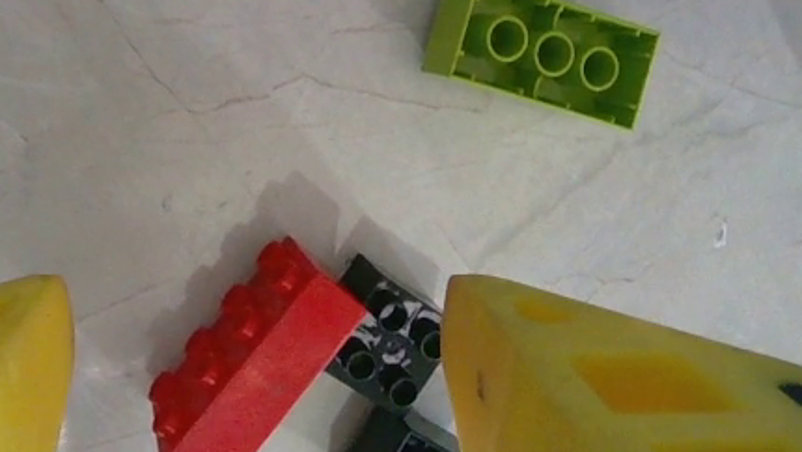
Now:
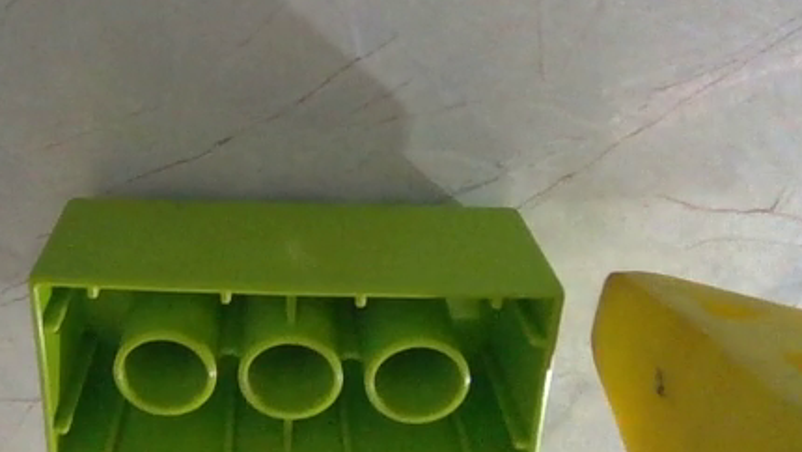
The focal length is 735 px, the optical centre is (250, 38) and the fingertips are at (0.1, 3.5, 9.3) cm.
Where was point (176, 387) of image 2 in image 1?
[509, 48]
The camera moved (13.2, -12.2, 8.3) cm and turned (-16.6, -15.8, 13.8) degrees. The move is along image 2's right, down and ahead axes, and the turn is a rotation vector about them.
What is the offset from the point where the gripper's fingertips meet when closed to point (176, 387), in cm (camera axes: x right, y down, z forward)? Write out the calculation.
In image 1: (509, 48)
Lens distortion: small
Without the rotation = (509, 48) rotated by (16.6, 15.8, -13.8) degrees = (757, -292)
Shift in y = -292 - 387 = -679 px
Pixels from centre = -292 - 38 = -330 px
Depth = (focal length · move down - pixels from centre · move ahead) / shift = (735 · (-12.2) - (-330) · 8.3) / (-679) = (-8967 - (-2739)) / (-679) = -6228 / (-679) = 9.2 cm
Right of the camera = (x - centre x) · depth / focal length = (176 - 250) · 9.2 / 735 = -0.9 cm
Down from the camera = (y - centre y) · depth / focal length = (387 - 38) · 9.2 / 735 = 4.4 cm
From the fingertips = (right, down, depth) - fingertips = (-0.9, 4.4, 9.2) - (0.1, 3.5, 9.3) = (-1.0, 0.9, -0.1) cm
Between the fingers? yes
